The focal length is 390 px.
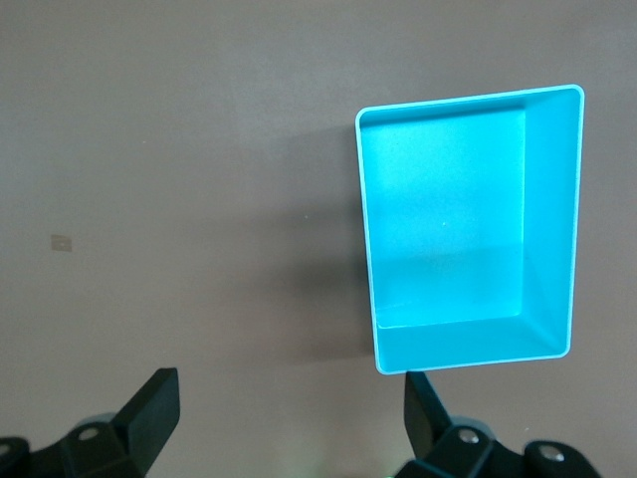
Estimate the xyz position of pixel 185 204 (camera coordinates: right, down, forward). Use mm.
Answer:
(-187, -50, 532)

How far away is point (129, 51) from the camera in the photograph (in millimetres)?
484

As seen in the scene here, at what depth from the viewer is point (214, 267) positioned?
55.4 cm

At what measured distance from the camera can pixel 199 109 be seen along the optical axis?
1.641 feet

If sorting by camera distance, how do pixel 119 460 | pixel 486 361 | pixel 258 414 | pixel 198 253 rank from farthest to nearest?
pixel 258 414 → pixel 198 253 → pixel 486 361 → pixel 119 460

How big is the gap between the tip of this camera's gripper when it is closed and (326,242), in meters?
0.384

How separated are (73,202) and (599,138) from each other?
72.0cm

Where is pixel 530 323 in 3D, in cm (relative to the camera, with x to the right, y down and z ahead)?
(29.6, 11.6, 53.9)

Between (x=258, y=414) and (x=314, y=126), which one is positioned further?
(x=258, y=414)

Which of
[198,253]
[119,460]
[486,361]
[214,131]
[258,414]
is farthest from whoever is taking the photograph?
[258,414]

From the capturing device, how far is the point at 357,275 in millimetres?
554

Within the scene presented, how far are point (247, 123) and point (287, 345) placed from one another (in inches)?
12.77

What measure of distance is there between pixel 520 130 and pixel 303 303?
377 mm

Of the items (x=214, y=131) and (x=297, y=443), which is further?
(x=297, y=443)

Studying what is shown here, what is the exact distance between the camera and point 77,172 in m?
0.522

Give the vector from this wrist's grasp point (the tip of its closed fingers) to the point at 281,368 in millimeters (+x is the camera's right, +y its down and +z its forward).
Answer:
(-51, 138, 430)

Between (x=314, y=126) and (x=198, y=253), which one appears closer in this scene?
(x=314, y=126)

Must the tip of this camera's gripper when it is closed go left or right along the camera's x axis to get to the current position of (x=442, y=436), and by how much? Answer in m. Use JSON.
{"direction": "right", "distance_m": 0.046}

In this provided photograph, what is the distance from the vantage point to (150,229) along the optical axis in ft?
1.775

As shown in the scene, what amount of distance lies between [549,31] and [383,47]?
0.207 m

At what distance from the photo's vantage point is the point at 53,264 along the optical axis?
55.6 centimetres

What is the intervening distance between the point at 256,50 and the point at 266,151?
4.95 inches

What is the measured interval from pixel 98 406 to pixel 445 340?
0.553 meters

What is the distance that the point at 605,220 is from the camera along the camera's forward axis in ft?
1.743

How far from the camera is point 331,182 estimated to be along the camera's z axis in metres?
0.522

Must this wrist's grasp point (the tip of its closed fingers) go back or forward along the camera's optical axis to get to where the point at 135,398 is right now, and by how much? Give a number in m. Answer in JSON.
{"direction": "back", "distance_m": 0.038}

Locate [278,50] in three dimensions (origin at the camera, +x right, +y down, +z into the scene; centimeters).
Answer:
(-5.4, -23.9, 48.2)
